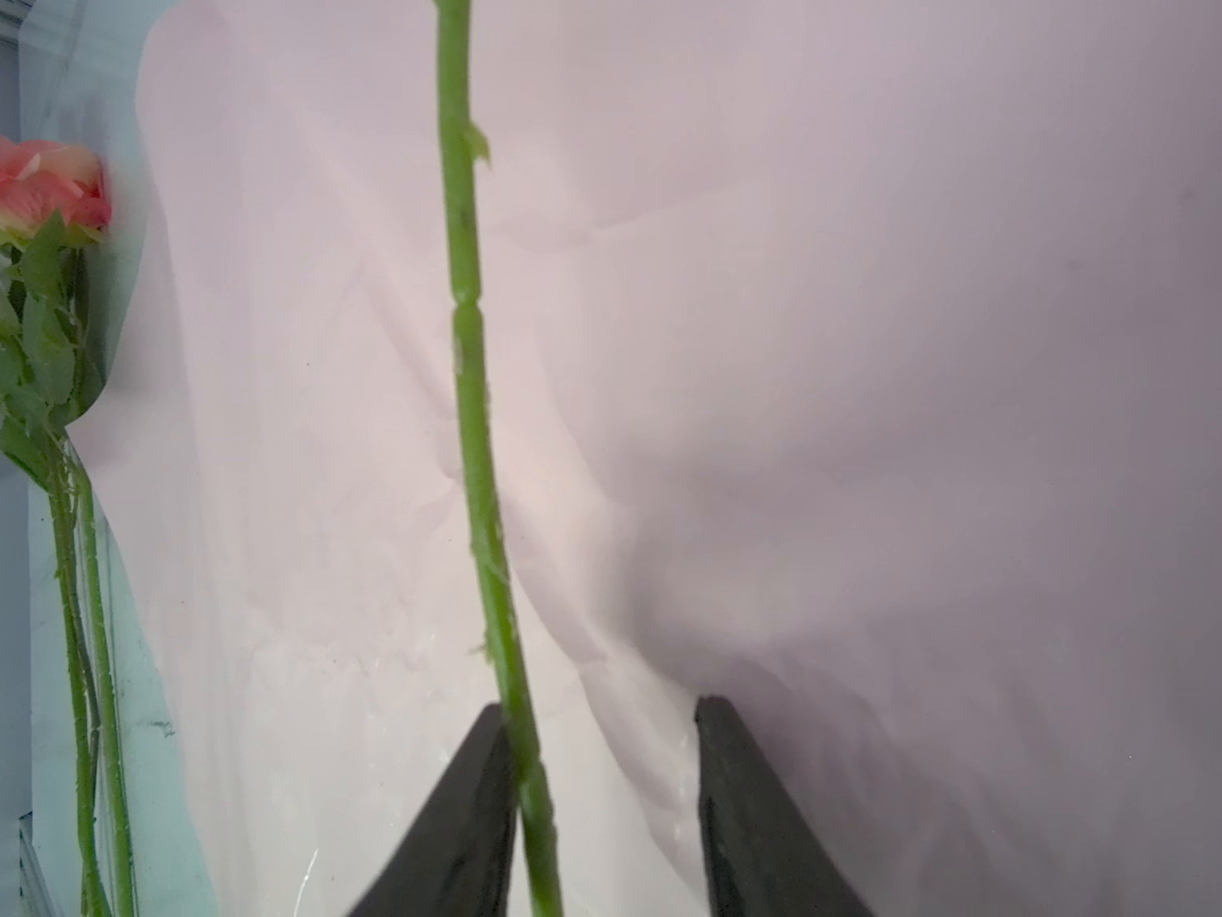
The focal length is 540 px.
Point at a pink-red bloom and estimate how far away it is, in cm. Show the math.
Location: (21, 182)
Endpoints: (8, 233), (20, 143)
Size in pixels = √((20 − 8)² + (233 − 143)²) = 91 px
Real size ≈ 4.8 cm
Depth = focal length × real size ÷ size in pixels = 540 × 4.8 ÷ 91 = 28.5 cm
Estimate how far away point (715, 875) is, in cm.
8.5
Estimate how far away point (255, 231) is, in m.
0.20
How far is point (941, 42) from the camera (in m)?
0.08
